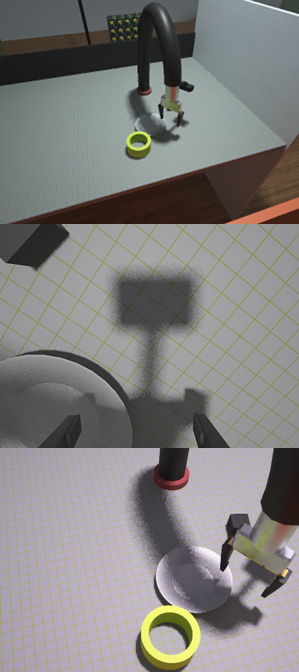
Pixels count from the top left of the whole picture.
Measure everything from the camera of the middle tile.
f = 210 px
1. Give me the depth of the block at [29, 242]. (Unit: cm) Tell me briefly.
Roughly 13.3 cm from the viewpoint.
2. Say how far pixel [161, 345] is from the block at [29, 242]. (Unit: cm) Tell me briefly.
I get 12.3 cm.
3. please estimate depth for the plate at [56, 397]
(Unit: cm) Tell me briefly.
19.4 cm or so.
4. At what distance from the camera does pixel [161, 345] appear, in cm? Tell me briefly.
Roughly 18.6 cm.
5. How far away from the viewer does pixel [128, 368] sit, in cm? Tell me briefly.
Roughly 19.1 cm.
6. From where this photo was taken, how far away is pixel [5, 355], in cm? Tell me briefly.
Approximately 18.8 cm.
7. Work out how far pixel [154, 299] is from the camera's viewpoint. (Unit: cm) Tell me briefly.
About 17.6 cm.
